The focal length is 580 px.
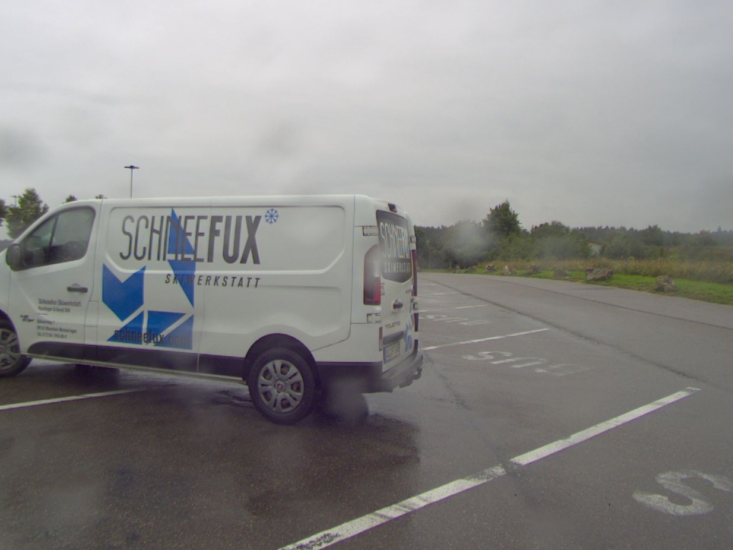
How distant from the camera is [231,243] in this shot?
515 cm

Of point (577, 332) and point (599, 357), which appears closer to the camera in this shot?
point (599, 357)

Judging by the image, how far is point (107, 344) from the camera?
5.47m

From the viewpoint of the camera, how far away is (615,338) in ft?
34.9

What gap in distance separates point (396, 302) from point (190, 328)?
1.90m

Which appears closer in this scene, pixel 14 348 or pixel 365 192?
pixel 365 192

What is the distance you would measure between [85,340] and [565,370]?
585 centimetres

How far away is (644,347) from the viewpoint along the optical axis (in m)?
9.86

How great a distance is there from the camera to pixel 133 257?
18.0 ft

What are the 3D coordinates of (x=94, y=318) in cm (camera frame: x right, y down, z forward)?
(-276, 42, 564)

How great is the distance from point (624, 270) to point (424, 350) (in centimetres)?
2592

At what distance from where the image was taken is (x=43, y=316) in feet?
19.3

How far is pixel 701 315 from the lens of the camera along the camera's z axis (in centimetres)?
1395

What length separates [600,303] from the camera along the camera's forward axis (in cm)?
1698

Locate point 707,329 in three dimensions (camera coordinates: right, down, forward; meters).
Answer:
(6.33, 0.97, 11.96)

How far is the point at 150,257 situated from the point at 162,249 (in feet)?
0.54

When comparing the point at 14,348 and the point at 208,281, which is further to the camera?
the point at 14,348

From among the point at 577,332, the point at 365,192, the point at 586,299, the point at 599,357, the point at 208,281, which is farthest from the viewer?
the point at 586,299

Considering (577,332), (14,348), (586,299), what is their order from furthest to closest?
(586,299) > (577,332) > (14,348)

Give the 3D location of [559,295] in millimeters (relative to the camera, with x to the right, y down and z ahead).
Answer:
(5865, 588, 19026)

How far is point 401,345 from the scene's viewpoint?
507cm

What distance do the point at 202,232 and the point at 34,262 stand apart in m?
2.18

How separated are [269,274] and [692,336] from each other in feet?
28.7
